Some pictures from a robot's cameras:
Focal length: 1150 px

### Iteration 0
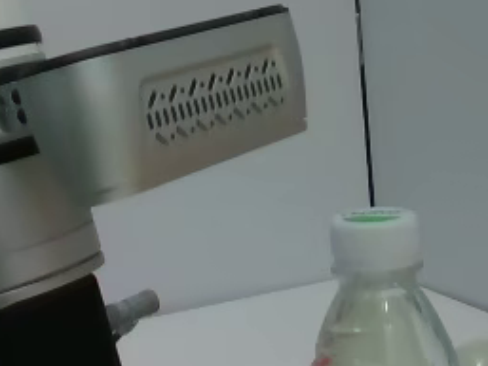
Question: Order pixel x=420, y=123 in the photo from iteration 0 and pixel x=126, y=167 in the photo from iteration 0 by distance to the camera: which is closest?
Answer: pixel x=126, y=167 in the photo from iteration 0


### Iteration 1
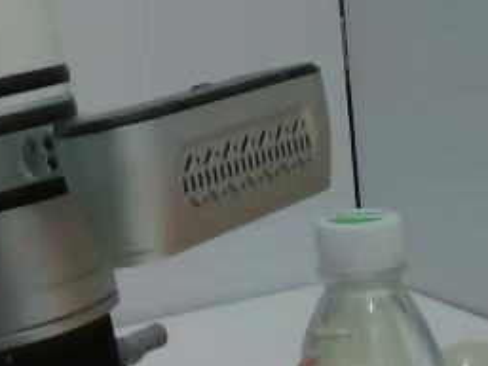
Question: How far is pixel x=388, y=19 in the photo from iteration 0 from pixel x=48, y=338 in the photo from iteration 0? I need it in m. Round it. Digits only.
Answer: 0.63


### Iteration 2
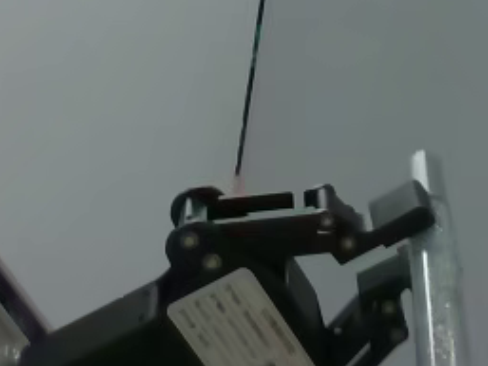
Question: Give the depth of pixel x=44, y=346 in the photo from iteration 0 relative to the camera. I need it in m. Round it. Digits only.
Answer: 0.37

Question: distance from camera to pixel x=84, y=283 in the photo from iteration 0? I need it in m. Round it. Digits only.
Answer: 0.38

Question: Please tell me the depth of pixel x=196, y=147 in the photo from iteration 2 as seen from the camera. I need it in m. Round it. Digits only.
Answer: 1.01

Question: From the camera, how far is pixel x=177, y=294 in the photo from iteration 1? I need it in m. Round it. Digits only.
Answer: 0.97

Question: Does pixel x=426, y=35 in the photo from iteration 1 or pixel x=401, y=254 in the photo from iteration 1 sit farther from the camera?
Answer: pixel x=426, y=35 in the photo from iteration 1

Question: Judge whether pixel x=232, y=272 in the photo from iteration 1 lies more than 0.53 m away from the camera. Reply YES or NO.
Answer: YES.

